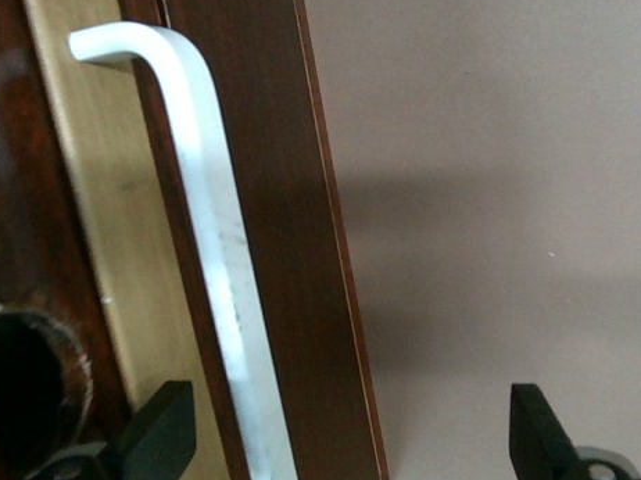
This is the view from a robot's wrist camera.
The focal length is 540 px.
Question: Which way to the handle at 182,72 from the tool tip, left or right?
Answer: Left

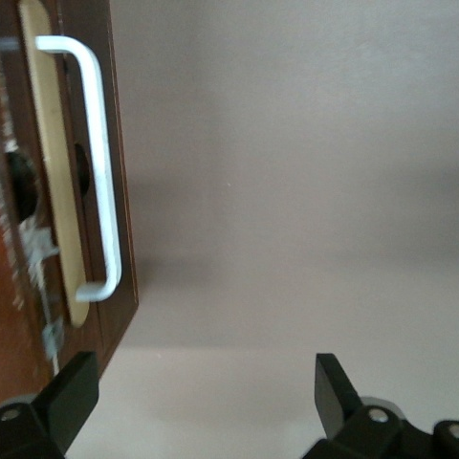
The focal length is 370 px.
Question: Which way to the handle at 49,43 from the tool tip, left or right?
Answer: Left

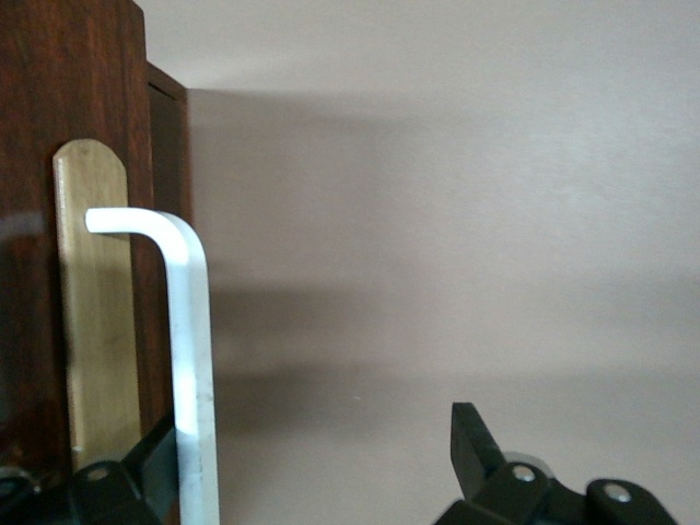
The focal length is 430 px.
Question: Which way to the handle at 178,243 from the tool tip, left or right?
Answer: Left

